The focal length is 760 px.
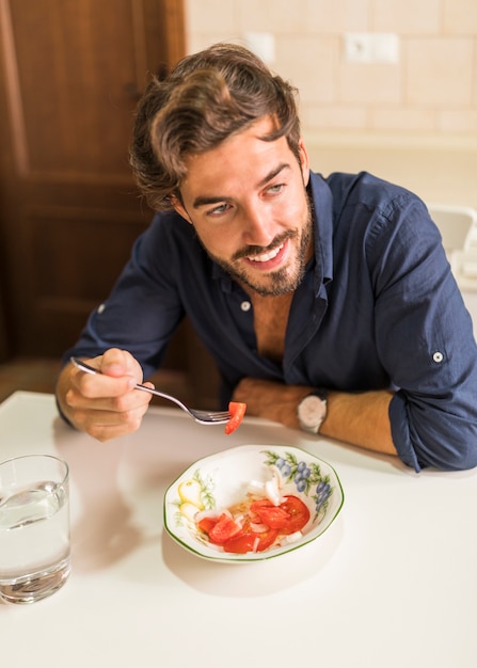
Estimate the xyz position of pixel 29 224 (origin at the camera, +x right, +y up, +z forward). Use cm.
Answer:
(-90, 47, 328)

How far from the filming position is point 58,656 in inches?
32.5

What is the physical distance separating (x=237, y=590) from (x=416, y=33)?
6.23 feet

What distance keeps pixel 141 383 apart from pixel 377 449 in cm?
37

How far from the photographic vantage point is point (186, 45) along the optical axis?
2514 millimetres

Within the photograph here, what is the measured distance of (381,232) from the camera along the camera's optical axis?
126cm

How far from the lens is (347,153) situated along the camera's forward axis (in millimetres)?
2330

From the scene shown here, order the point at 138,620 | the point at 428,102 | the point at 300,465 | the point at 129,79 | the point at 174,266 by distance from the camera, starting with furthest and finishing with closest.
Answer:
the point at 129,79, the point at 428,102, the point at 174,266, the point at 300,465, the point at 138,620

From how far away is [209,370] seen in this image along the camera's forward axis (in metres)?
2.81

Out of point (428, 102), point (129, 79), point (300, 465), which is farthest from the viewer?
point (129, 79)

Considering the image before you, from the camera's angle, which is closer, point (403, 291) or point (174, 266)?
point (403, 291)

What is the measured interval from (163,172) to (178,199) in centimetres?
8

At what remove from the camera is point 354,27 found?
7.61ft

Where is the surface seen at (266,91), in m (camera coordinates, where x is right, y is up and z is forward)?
(0.04, 0.37, 1.16)

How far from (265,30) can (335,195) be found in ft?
4.13

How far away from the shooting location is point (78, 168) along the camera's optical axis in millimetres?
3105

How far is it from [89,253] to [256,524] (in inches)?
95.2

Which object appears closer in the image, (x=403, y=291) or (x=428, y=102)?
(x=403, y=291)

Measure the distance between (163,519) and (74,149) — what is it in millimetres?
2365

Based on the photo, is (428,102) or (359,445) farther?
(428,102)

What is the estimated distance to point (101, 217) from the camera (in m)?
3.15

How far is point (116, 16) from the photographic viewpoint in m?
2.80

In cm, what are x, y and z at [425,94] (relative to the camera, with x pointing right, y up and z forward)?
(57, 73, 234)
